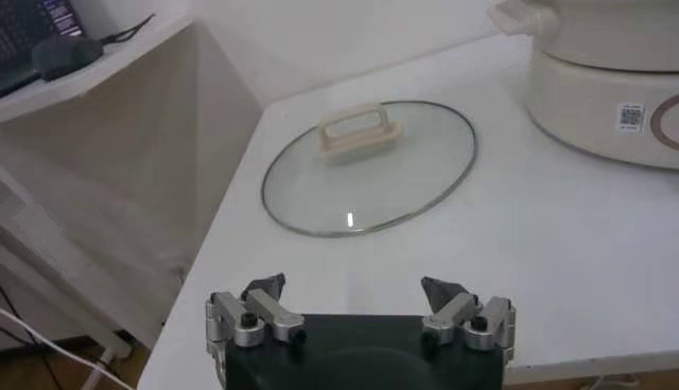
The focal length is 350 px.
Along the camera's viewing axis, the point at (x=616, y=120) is 28.7 centimeters out.
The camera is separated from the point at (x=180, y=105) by 74.8 centimeters.
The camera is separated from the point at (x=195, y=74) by 70.5 centimeters.
